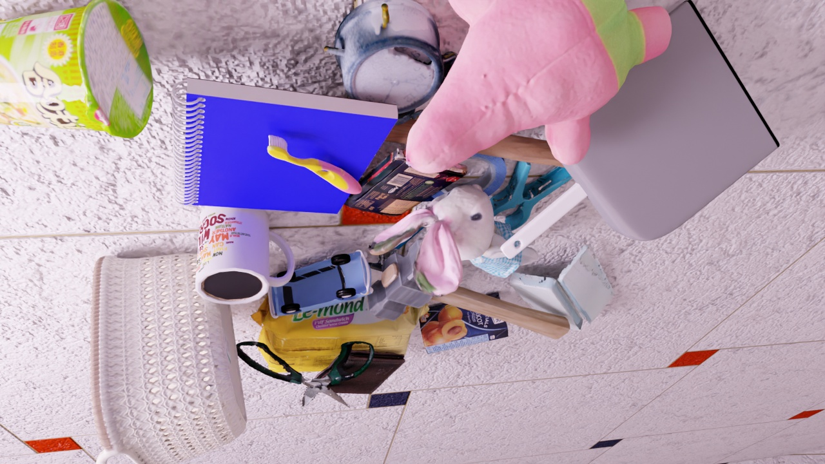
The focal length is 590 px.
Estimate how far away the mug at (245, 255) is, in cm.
64.8
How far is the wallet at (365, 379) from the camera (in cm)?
87.6
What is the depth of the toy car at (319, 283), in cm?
75.0
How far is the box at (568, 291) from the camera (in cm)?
88.8
